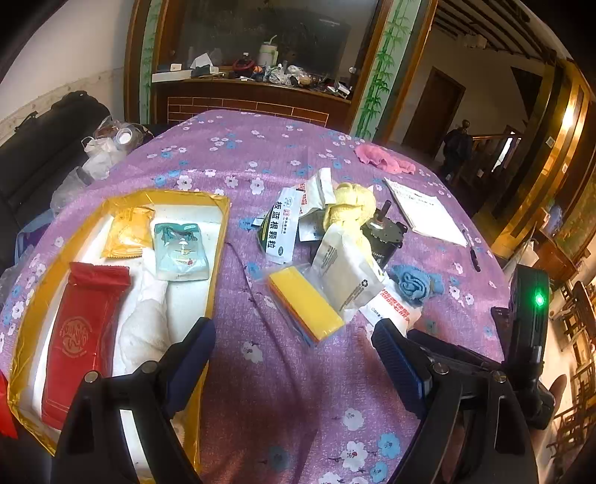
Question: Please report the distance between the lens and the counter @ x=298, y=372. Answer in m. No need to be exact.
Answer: Approximately 0.18 m.

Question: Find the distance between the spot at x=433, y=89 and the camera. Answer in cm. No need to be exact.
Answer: Approximately 298 cm.

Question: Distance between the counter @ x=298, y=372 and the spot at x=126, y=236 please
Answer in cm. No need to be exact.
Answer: Approximately 23 cm.

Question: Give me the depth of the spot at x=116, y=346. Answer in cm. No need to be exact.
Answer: Approximately 14 cm.

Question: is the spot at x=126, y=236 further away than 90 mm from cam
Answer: Yep.

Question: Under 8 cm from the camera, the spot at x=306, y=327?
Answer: Nope.

